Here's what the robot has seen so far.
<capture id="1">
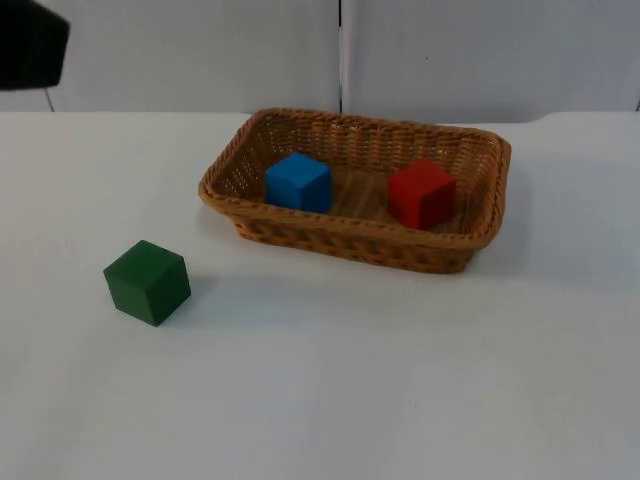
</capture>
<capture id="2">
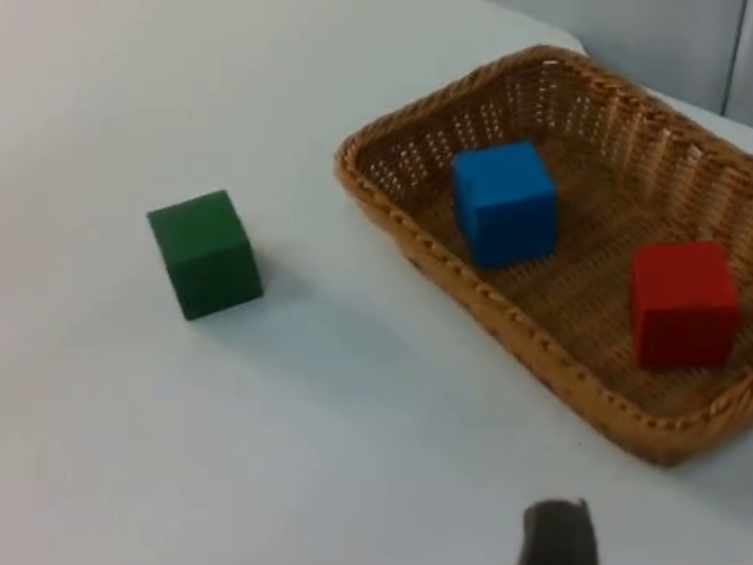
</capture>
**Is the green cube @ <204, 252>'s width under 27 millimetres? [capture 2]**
no

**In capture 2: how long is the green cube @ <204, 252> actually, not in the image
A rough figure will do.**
68 millimetres

